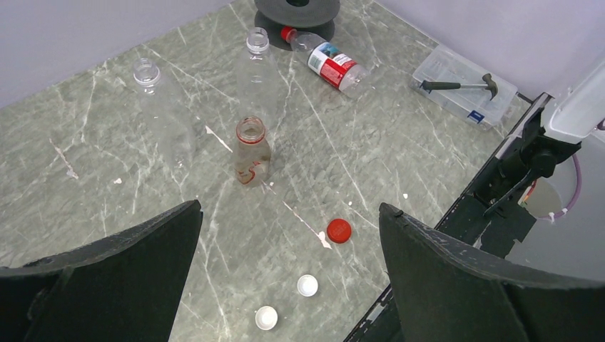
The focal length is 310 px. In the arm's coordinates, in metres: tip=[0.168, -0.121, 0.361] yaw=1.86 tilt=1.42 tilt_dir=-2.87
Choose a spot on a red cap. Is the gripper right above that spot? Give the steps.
Red cap: pixel (339, 227)
Where the gripper would land: (273, 304)
Error right in the picture ≈ 0.101 m
Error up in the picture ≈ 0.120 m
Picture right, in the arm's axes = (cos(yaw), sin(yaw)) = (cos(1.86), sin(1.86)) = (-0.285, 0.958)
Picture up, in the arm's axes = (-sin(yaw), cos(yaw)) = (-0.958, -0.285)
Move = error right × picture right + error up × picture up = 0.101 × (-0.285, 0.958) + 0.120 × (-0.958, -0.285) = (-0.144, 0.063) m
Goal = tip + move = (0.168, -0.121) + (-0.144, 0.063) = (0.024, -0.058) m
Length of the move = √((-0.144)² + 0.063²) = 0.157 m
Lined up (within 0.02 m)? 0.157 ≥ 0.02, so no
